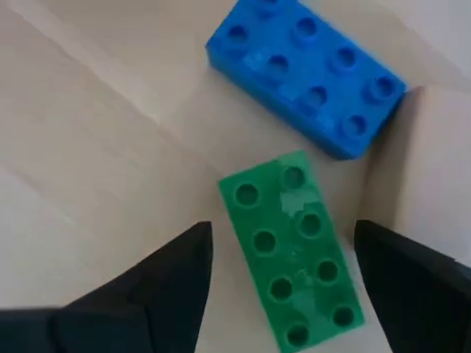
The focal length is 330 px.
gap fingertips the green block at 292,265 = 0.012 m
